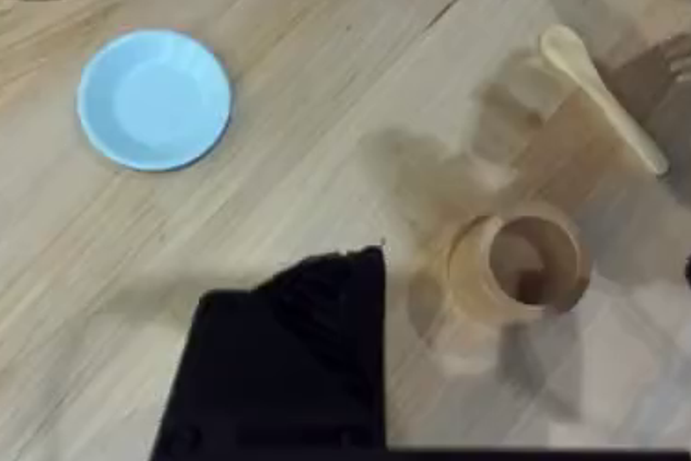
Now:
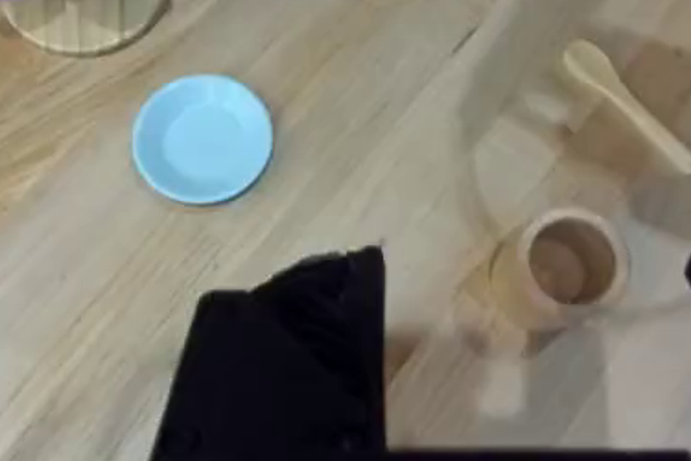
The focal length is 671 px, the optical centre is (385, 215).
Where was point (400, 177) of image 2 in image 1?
[364, 156]
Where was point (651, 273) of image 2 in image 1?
[610, 274]
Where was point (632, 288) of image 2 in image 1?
[591, 289]
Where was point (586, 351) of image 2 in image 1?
[540, 346]
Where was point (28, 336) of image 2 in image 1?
out of view
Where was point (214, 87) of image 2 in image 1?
[171, 44]
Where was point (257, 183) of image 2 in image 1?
[211, 151]
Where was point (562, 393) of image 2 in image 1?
[513, 387]
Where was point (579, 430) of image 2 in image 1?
[527, 425]
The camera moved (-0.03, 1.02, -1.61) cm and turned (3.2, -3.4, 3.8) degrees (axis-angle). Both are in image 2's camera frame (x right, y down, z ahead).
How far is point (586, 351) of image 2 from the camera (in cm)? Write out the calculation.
Match in image 1: (540, 346)
Lens distortion: small
With the camera's turn undone = (540, 346) rotated by (-3.2, 3.4, -3.8) degrees = (595, 376)
Disparity in y = 376 − 351 = 25 px
Pixels from centre = 376 − 215 = 161 px
Depth = (focal length × move down − pixels from centre × move ahead) ÷ disparity = (671 × 1.02 − 161 × (-1.61)) ÷ 25 = (684.42 − (-259.21)) ÷ 25 = 943.63 ÷ 25 = 37.7 cm
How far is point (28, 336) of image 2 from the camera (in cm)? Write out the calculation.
Match in image 1: out of view, so can't triangulate
Depth ≈ 36.0 cm
